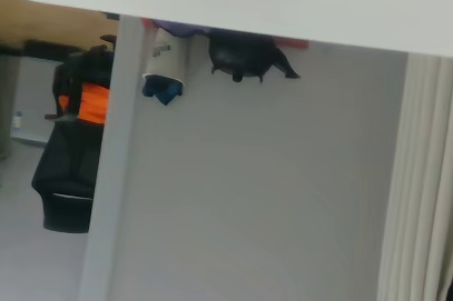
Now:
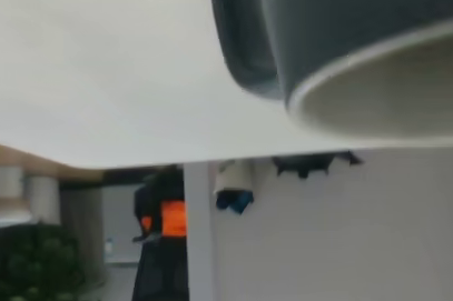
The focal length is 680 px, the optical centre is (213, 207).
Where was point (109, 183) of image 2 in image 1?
[30, 54]
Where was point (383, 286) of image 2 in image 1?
[290, 203]
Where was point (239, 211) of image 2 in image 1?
[165, 102]
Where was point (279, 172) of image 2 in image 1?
[214, 70]
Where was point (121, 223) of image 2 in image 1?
[35, 99]
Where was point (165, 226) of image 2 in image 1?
[82, 108]
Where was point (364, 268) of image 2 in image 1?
[276, 183]
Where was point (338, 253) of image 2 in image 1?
[254, 164]
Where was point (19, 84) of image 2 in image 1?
out of view
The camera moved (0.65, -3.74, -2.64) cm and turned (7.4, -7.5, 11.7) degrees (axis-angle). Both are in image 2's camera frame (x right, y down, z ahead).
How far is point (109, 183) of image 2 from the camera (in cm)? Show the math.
In image 1: (30, 54)
Lens distortion: small
Corrected for the turn = (30, 54) rotated by (-7.4, 7.5, -11.7) degrees = (107, 176)
Disparity in y = 176 - 183 = -7 px, too small to triangulate
Estimated depth ≈ 434.4 cm
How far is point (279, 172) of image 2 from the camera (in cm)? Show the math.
In image 1: (214, 70)
Lens distortion: small
Corrected for the turn = (214, 70) rotated by (-7.4, 7.5, -11.7) degrees = (283, 152)
Disparity in y = 152 - 172 = -20 px
Pixels from centre = 152 - 207 = -55 px
Depth = (focal length × move down - pixels from centre × move ahead) / disparity = (680 × (-3.74) - (-55) × (-2.64)) / (-20) = (-2543.2 - 145.2) / (-20) = -2688.4 / (-20) = 134.4 cm
